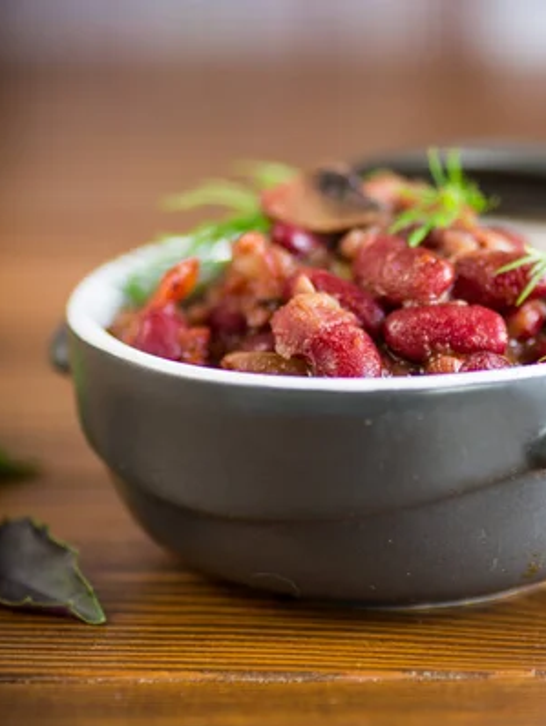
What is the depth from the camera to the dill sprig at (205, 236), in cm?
38.5
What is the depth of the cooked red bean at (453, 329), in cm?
33.4
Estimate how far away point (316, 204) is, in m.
0.37
